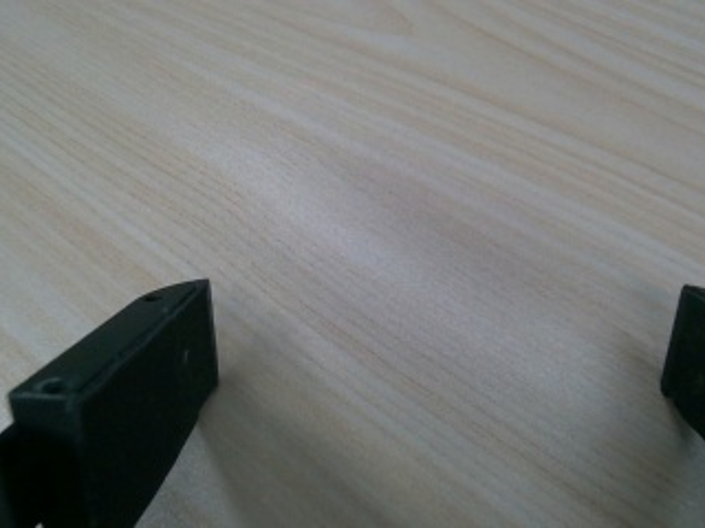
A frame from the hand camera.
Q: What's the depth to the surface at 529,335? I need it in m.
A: about 0.100 m
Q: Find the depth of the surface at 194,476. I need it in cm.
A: about 9.3 cm
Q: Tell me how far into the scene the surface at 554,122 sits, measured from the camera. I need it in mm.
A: about 127 mm
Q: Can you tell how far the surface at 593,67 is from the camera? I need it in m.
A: about 0.135 m
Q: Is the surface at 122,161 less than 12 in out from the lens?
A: yes
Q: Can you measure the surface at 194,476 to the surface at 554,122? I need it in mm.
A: about 121 mm
